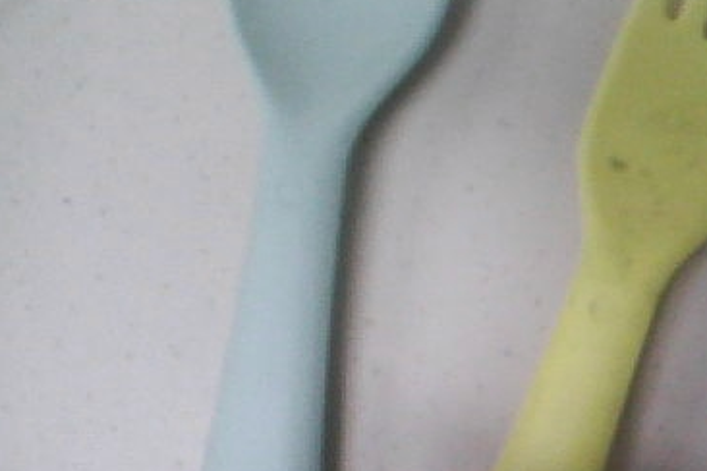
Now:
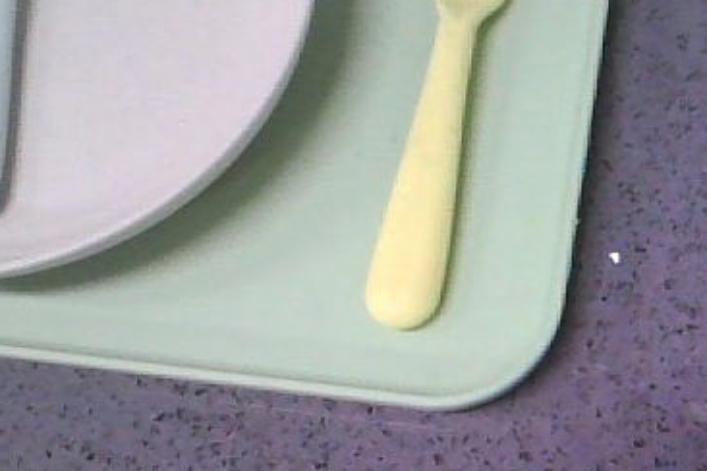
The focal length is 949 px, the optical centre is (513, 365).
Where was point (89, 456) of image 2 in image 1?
out of view
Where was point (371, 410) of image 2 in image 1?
out of view
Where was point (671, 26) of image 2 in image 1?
out of view
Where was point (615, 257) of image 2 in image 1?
out of view
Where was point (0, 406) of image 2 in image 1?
out of view
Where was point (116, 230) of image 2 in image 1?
out of view
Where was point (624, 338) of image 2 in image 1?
out of view
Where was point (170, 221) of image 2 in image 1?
out of view
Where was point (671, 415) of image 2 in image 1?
out of view
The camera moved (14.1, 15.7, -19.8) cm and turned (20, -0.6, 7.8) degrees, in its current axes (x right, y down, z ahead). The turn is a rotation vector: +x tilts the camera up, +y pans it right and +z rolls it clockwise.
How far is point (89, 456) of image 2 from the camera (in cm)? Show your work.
In image 1: out of view, so can't triangulate
Depth ≈ 27.8 cm
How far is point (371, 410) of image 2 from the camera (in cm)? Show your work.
In image 1: out of view, so can't triangulate
Depth ≈ 27.5 cm
